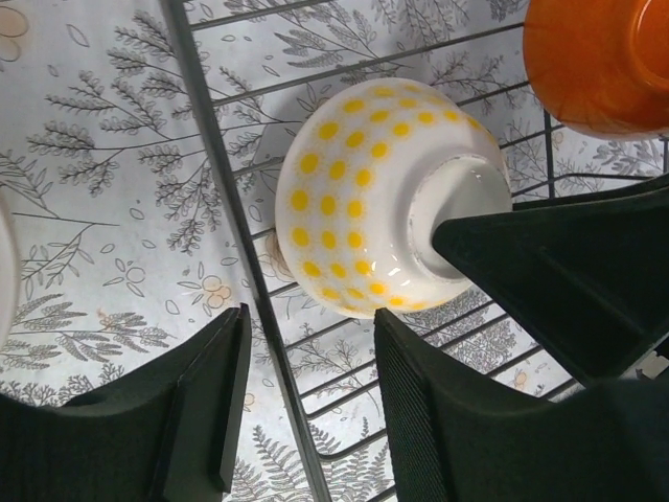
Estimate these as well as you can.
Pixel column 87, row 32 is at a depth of 0.18 metres.
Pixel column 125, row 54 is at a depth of 0.19 metres.
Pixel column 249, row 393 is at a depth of 0.25 metres.
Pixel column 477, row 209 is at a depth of 0.19 metres.
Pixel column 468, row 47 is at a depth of 0.26 metres.
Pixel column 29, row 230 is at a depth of 0.19 metres.
